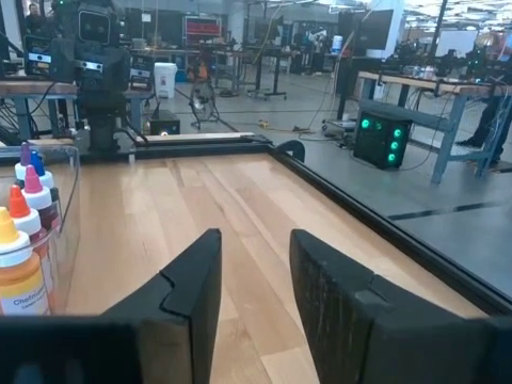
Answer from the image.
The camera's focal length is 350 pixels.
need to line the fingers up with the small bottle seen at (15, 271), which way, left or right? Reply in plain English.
Left.
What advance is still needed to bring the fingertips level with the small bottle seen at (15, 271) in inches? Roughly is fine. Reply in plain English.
4in forward.
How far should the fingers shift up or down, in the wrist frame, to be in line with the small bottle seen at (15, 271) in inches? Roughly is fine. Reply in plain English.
Nudge it 3in down.
